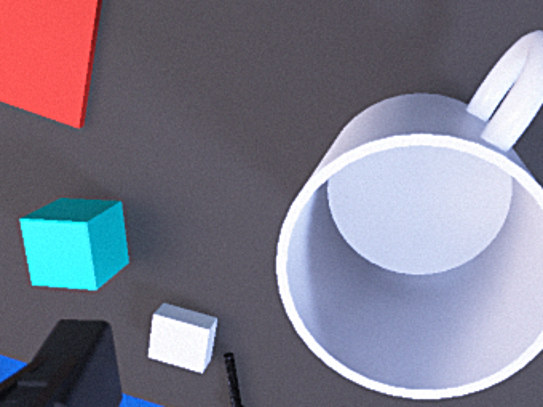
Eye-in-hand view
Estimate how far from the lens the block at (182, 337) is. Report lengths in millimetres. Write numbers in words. Three hundred three millimetres
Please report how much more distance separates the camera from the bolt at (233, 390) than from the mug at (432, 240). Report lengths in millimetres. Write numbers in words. Fifty-one millimetres
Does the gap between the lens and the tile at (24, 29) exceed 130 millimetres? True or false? True
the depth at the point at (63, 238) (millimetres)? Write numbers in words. Two hundred seventy-five millimetres
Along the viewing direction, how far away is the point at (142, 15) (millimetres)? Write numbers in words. Two hundred sixty-nine millimetres
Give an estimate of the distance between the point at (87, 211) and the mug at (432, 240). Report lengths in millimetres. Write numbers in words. One hundred seventy millimetres
